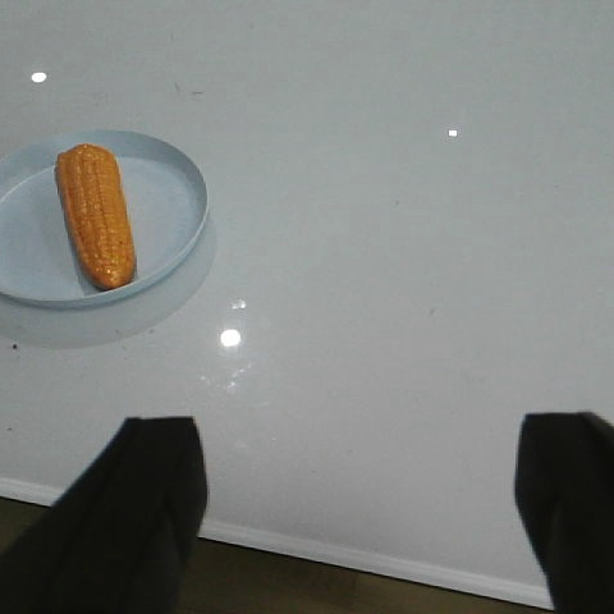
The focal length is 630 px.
How wide must the gripper open to fit around the corn at 88,179?
a: 4.1 centimetres
b: 9.0 centimetres
c: 6.1 centimetres
Answer: a
Tell me how far into the scene the plate at 9,233 sits, measured from the camera.
a: 119.6 centimetres
b: 76.5 centimetres
c: 49.0 centimetres
Answer: c
What depth does the camera see the corn at 88,179 at?
a: 47.3 centimetres
b: 87.5 centimetres
Answer: a
